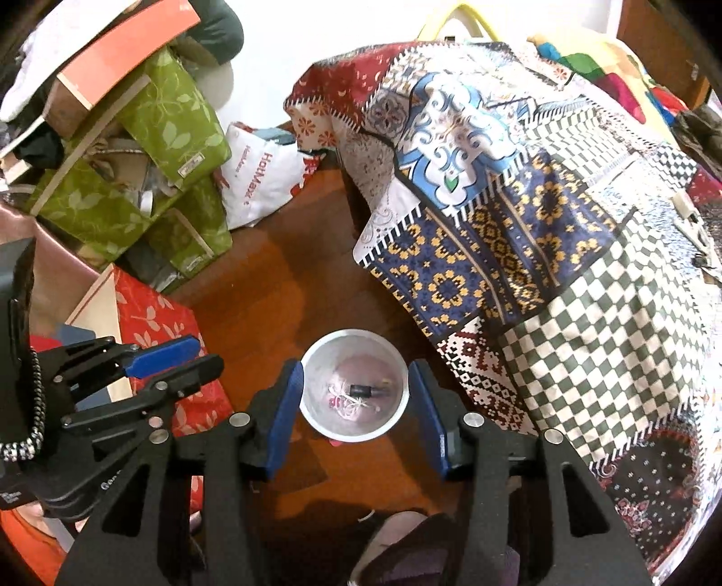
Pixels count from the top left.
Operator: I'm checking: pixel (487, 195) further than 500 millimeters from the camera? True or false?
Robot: False
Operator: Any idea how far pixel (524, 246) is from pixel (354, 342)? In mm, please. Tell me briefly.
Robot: ~336 millimeters
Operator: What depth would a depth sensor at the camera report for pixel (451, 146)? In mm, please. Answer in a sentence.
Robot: Its depth is about 222 millimeters.
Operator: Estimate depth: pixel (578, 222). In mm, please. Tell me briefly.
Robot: Around 179 millimeters.
